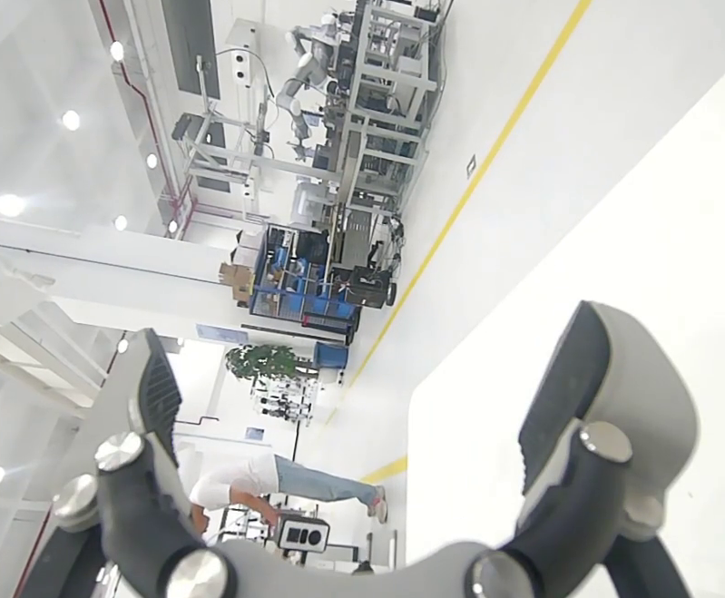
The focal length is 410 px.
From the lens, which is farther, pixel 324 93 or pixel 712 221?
pixel 324 93

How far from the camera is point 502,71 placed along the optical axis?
250.9 centimetres

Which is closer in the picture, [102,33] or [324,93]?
[324,93]

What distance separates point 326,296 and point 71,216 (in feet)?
11.636

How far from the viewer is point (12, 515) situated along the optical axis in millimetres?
5074

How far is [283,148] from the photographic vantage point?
16.446 ft

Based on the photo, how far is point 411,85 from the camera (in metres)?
3.844

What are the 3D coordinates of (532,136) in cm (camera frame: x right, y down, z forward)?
(82.9, -79.5, 198.2)

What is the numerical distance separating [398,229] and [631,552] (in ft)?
14.369

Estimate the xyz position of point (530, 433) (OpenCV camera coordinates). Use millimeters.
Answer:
(39, 31, 95)

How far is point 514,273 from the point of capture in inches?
74.19

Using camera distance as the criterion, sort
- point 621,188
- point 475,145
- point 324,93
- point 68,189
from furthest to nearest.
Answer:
point 68,189 > point 324,93 > point 475,145 > point 621,188

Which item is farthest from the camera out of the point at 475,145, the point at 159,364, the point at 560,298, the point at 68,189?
the point at 68,189

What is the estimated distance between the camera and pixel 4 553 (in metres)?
5.124

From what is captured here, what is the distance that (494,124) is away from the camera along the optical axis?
2.436 meters

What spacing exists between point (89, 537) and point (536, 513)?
82 millimetres

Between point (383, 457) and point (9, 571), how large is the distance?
555.7cm

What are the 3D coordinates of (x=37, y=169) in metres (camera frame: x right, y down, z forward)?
(-3.764, -1.503, 4.625)

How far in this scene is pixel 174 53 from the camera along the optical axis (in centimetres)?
583.4

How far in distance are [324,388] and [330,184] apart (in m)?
3.061

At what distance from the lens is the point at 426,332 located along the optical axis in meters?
2.991

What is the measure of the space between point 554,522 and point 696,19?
1647 mm
